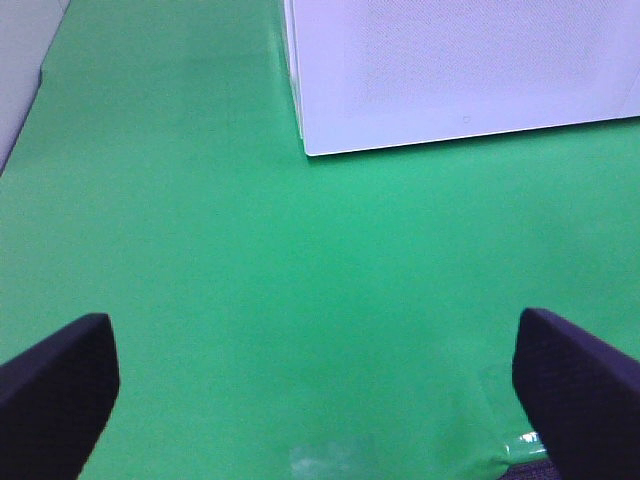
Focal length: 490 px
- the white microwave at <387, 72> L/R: right
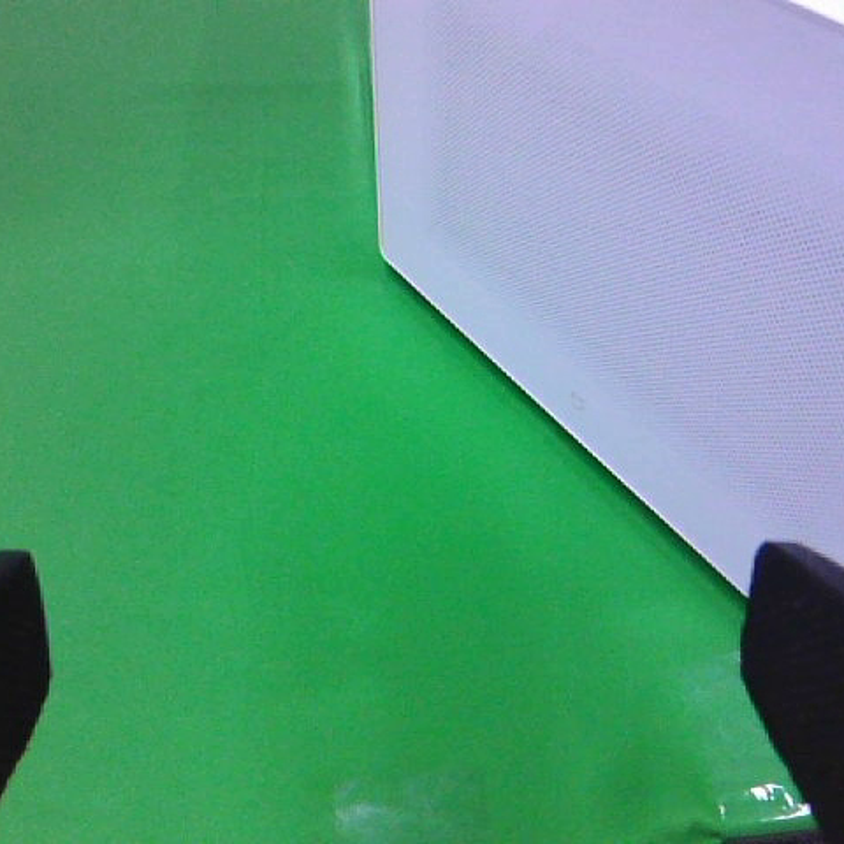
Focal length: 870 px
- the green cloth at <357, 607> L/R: left
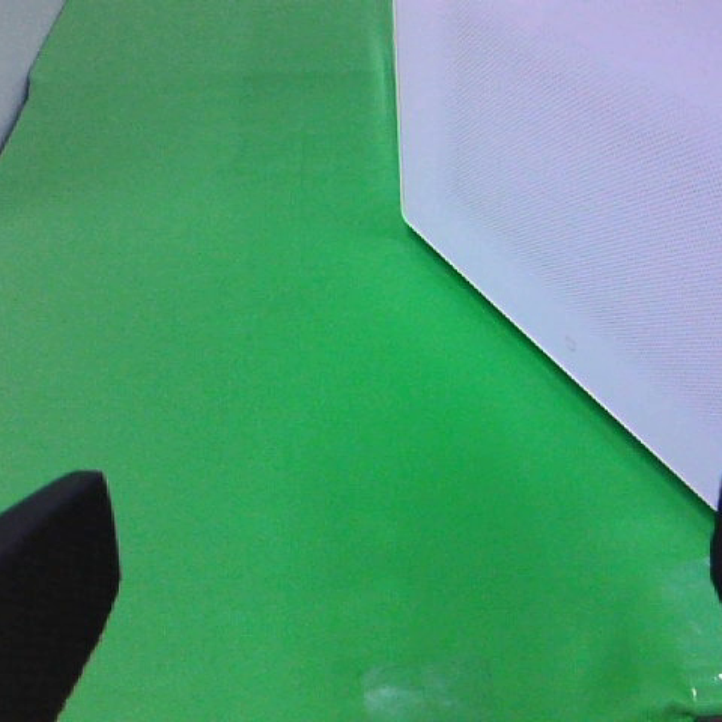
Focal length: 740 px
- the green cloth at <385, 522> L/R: left
